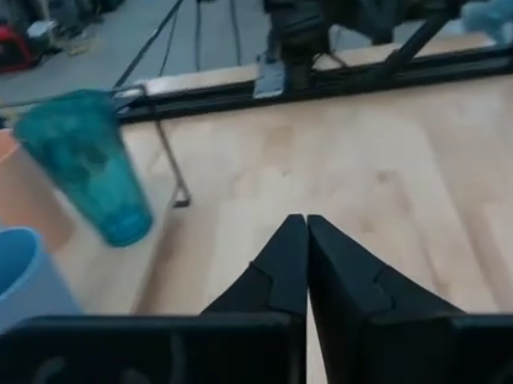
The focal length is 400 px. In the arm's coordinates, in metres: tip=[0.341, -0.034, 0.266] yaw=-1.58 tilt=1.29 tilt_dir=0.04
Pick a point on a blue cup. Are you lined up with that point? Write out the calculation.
Blue cup: at (22, 293)
Spot straight below the gripper: below the picture
Gap right in the picture ≈ -0.211 m
Gap up in the picture ≈ 0.095 m
Picture right, in the arm's axes = (cos(yaw), sin(yaw)) = (cos(-1.58), sin(-1.58)) = (-0.009, -1.000)
Picture up, in the arm's axes = (-sin(yaw), cos(yaw)) = (1.000, -0.009)
Move = gap right × picture right + gap up × picture up = -0.211 × (-0.009, -1.000) + 0.095 × (1.000, -0.009) = (0.097, 0.210) m
New position = tip + move = (0.341, -0.034) + (0.097, 0.210) = (0.438, 0.176) m
Length of the move = √(0.097² + 0.210²) = 0.231 m
Lined up (within 0.02 m)? 0.231 ≥ 0.02, so no
